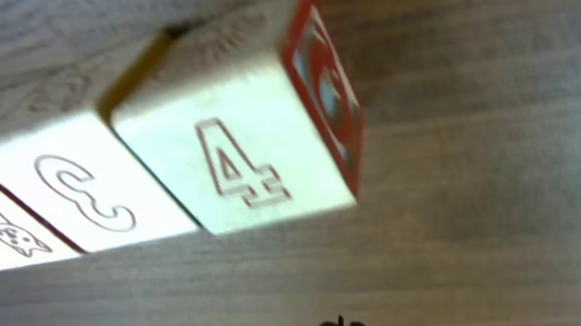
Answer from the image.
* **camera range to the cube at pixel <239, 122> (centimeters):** 6.0
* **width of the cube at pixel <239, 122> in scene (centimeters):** 3.9
